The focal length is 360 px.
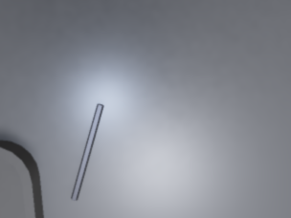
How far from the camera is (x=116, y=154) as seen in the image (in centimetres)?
23.1

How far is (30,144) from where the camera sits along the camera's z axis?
23.0 centimetres

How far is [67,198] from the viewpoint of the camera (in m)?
0.236

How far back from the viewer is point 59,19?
219 mm

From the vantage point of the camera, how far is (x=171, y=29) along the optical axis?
22.0cm

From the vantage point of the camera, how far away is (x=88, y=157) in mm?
228

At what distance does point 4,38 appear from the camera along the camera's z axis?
220mm
